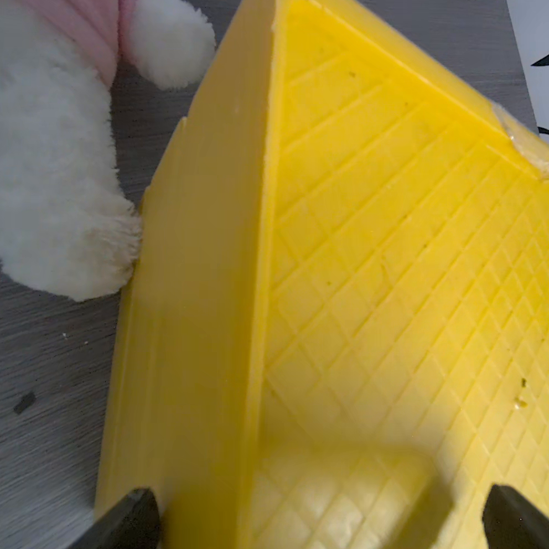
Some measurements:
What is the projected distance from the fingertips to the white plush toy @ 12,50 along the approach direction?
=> 14.1 cm
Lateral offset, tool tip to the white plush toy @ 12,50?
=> 14.1 cm to the left
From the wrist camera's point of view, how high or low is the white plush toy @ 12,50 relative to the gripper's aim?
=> 10.7 cm up
